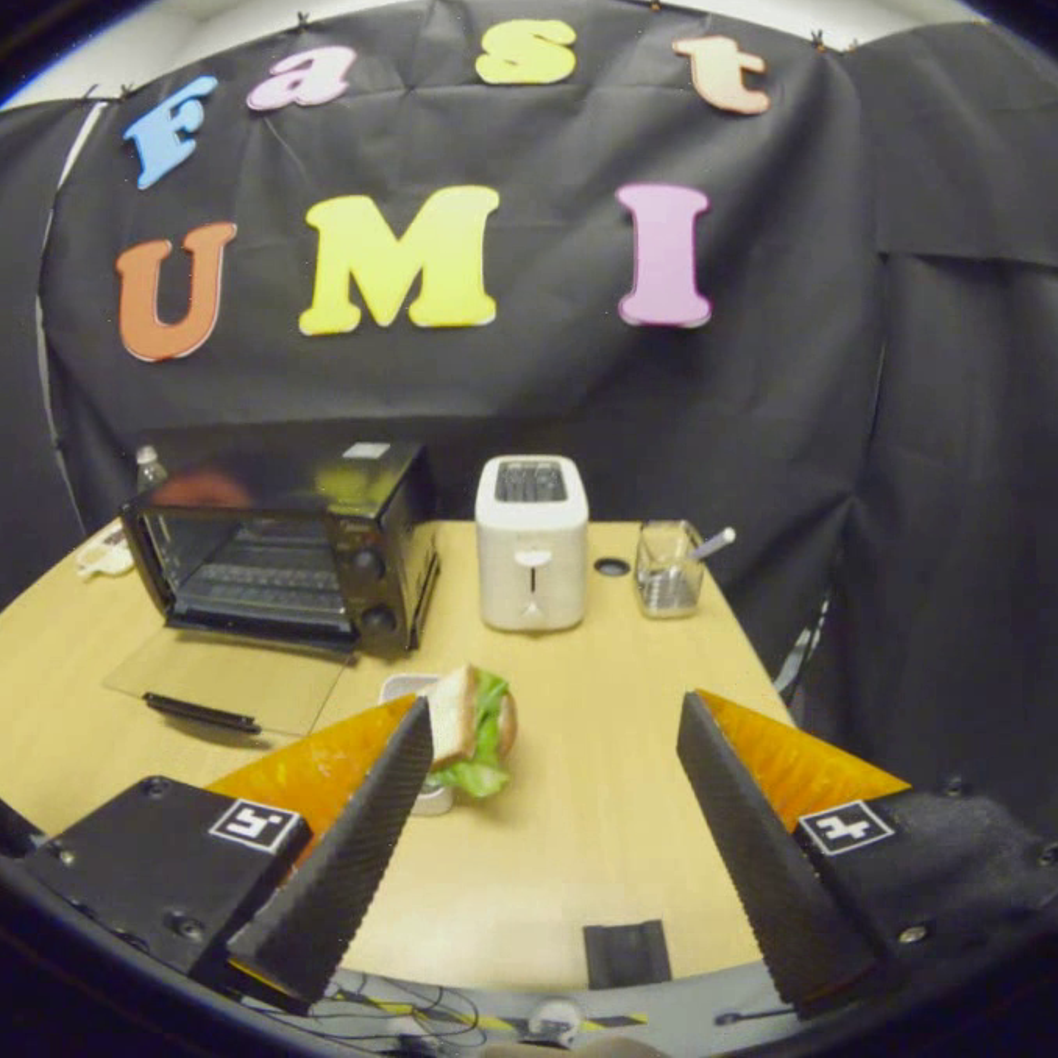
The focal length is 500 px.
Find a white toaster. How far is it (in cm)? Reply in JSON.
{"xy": [529, 543], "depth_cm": 51.3}
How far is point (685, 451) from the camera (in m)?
0.85
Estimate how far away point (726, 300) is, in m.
0.75
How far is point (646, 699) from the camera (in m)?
0.46
